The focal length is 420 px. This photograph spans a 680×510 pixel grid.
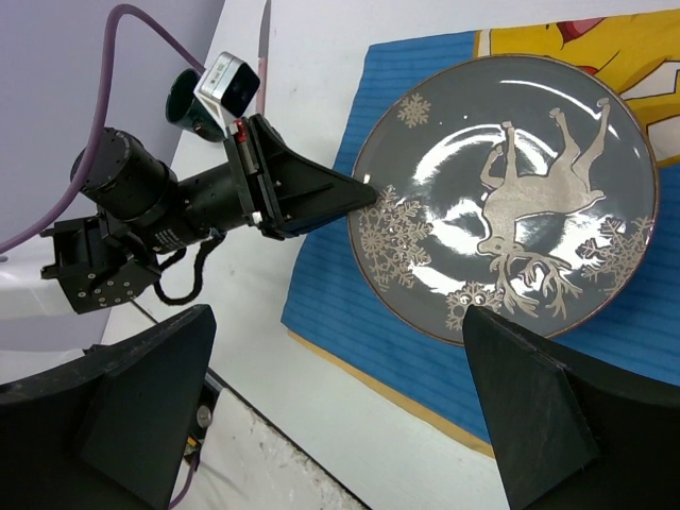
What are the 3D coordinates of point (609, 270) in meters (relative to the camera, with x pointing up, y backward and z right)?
(-0.010, -0.253, 0.167)

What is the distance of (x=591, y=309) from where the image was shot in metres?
0.25

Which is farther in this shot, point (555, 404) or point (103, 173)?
point (103, 173)

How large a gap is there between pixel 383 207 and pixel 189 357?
24.4 centimetres

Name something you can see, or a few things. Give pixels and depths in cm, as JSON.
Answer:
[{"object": "plate", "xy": [510, 191], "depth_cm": 29.5}]

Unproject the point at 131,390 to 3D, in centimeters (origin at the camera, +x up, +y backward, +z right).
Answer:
(-3.0, -9.1, -4.5)

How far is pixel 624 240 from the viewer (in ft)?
0.82

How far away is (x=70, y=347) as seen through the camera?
788mm

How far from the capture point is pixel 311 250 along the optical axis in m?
0.49

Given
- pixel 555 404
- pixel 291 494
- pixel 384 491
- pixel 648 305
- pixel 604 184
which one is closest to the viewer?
pixel 555 404

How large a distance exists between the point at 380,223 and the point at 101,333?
71.6 cm

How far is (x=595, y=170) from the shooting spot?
264 mm

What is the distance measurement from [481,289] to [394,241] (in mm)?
77

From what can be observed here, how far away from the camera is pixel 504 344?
11.0cm

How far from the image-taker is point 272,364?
1.693ft

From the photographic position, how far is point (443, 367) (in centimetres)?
37.2

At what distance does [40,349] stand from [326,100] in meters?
0.68

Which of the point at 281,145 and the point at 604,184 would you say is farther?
the point at 281,145
